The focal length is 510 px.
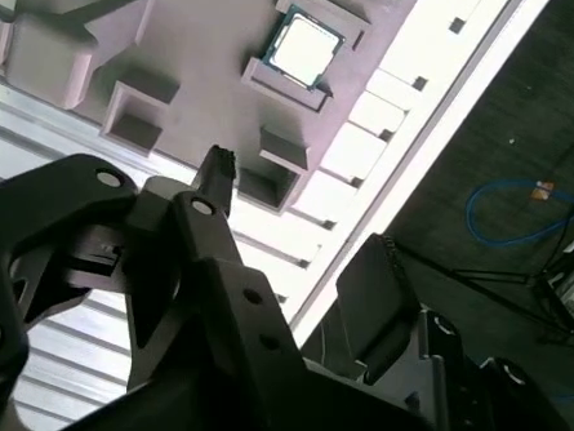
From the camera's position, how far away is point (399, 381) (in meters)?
0.109

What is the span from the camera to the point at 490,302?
147.3cm

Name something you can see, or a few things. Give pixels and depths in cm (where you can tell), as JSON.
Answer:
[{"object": "cpu", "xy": [302, 48], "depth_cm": 31.4}, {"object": "blue cable", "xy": [520, 183]}]

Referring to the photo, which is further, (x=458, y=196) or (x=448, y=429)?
(x=458, y=196)

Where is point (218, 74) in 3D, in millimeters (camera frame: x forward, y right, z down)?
(334, -44, -91)

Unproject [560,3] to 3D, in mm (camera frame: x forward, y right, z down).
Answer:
(1122, 571, -443)

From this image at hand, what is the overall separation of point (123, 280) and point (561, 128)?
1352 mm

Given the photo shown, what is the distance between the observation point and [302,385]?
7.5cm

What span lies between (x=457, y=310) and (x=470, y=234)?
0.247 meters

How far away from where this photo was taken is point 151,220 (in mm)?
107

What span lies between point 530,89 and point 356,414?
1292 mm

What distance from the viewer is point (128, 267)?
0.344 feet

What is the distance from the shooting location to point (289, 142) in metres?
0.353

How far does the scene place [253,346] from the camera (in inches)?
3.04

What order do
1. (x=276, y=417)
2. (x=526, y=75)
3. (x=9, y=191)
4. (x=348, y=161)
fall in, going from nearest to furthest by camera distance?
1. (x=276, y=417)
2. (x=9, y=191)
3. (x=348, y=161)
4. (x=526, y=75)

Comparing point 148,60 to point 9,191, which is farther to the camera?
point 148,60

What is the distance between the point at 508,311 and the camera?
148.8 centimetres

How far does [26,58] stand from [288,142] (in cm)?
18.9
